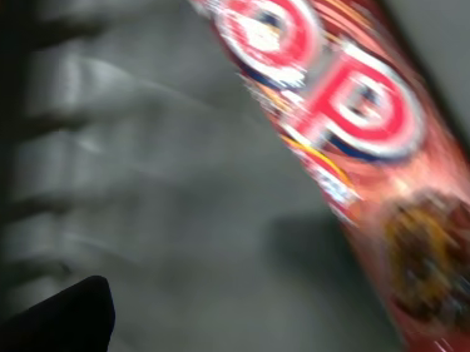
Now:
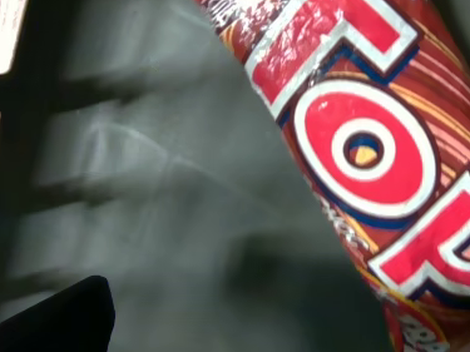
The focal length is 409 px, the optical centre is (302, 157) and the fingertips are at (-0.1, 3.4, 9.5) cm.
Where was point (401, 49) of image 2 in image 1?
out of view
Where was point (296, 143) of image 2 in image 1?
[220, 34]
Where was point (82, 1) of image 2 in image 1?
out of view
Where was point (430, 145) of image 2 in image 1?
[319, 20]
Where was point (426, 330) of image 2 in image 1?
[332, 176]
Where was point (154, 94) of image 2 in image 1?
[115, 27]
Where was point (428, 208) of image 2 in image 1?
[321, 70]
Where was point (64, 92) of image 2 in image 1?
[39, 31]
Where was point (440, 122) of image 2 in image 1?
[324, 0]
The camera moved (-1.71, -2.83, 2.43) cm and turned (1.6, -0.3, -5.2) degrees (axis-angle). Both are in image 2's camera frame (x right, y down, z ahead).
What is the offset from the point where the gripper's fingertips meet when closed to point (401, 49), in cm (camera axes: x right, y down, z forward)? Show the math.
In image 1: out of view, so can't triangulate
Estimated depth ≈ 8.0 cm
Right of the camera = (x - centre x) · depth / focal length = (401 - 302) · 8.0 / 409 = 1.9 cm
Down from the camera = (y - centre y) · depth / focal length = (49 - 157) · 8.0 / 409 = -2.1 cm
From the fingertips = (right, down, depth) - fingertips = (1.9, -2.1, 8.0) - (-0.1, 3.4, 9.5) = (2.0, -5.5, -1.5) cm
Is that point where the fingertips would close? no
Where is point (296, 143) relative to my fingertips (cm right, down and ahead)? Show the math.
In image 1: (220, 34)
Lens distortion: small
Without the rotation = (220, 34) rotated by (-1.6, 0.3, 5.2) degrees = (234, 40)
Parallax in y = 40 - 143 = -103 px
Pixels from centre = 40 - 157 = -117 px
Depth = (focal length · move down - pixels from centre · move ahead) / parallax = (409 · (-2.83) - (-117) · 2.43) / (-103) = (-1157.47 - (-284.31)) / (-103) = -873.16 / (-103) = 8.5 cm
Right of the camera = (x - centre x) · depth / focal length = (296 - 302) · 8.5 / 409 = -0.1 cm
Down from the camera = (y - centre y) · depth / focal length = (143 - 157) · 8.5 / 409 = -0.3 cm
From the fingertips = (right, down, depth) - fingertips = (-0.1, -0.3, 8.5) - (-0.1, 3.4, 9.5) = (0.0, -3.7, -1.0) cm
Is that point where the fingertips would close? no
